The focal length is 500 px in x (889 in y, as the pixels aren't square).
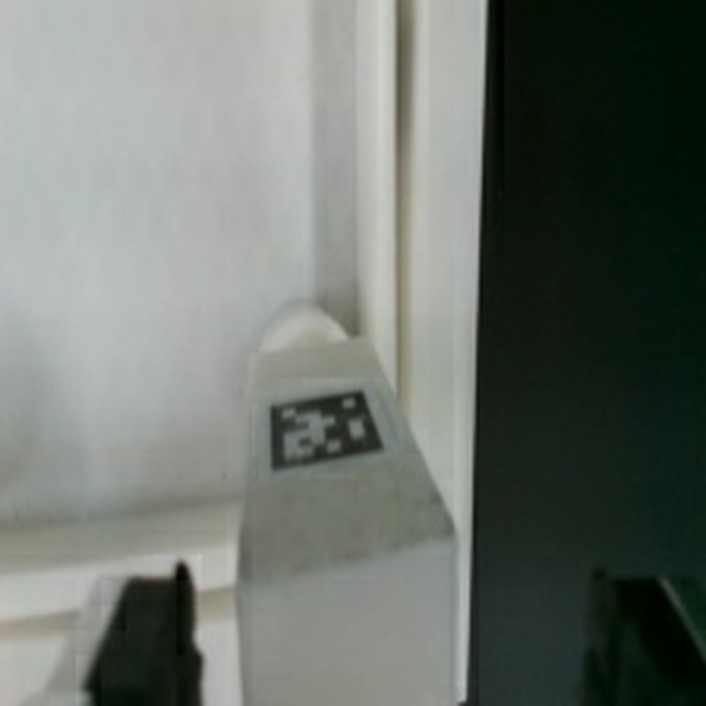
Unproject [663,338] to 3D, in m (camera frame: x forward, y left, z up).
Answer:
(0.196, -0.120, 0.002)

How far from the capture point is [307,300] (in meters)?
0.167

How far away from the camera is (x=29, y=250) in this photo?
5.90 inches

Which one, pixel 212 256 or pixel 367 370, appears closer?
pixel 367 370

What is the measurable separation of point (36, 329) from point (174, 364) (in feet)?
0.132

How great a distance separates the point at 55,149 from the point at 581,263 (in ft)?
0.588

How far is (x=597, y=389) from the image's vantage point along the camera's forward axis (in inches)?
7.54

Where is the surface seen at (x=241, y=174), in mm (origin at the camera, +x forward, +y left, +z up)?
(161, 38, 31)

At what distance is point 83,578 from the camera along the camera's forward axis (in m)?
0.134

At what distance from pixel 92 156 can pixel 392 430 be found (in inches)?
4.43

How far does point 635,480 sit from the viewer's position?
19.7cm

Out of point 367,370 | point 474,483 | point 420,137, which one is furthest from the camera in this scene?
point 474,483

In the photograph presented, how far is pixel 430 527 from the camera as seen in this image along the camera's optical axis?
74mm

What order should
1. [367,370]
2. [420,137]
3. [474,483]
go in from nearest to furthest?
[367,370]
[420,137]
[474,483]

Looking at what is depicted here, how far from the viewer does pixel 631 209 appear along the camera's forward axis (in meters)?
0.190

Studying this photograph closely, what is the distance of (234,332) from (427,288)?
0.063 meters

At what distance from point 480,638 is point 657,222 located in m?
0.113

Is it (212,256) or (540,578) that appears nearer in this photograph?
(212,256)

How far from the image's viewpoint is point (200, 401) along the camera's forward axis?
0.530 ft

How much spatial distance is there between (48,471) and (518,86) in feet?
0.561

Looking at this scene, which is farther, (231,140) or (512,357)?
(512,357)

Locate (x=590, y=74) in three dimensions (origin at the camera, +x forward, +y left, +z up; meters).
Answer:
(0.184, -0.085, 0.056)

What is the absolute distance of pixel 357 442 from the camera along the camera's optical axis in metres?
0.091
